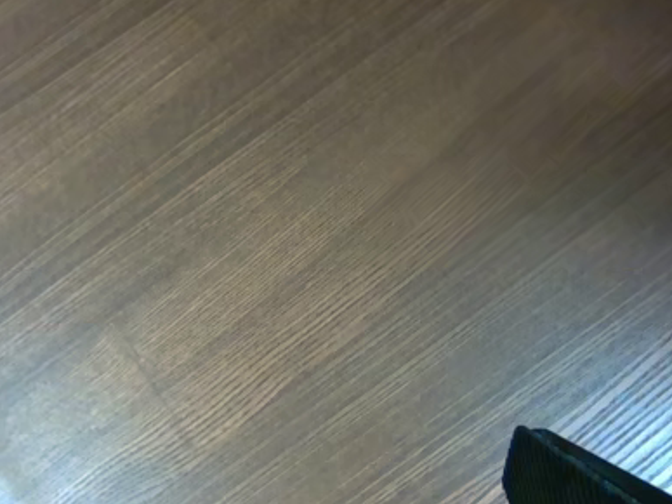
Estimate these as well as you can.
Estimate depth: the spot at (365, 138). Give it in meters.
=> 0.375
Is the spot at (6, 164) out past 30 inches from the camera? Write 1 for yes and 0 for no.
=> 0
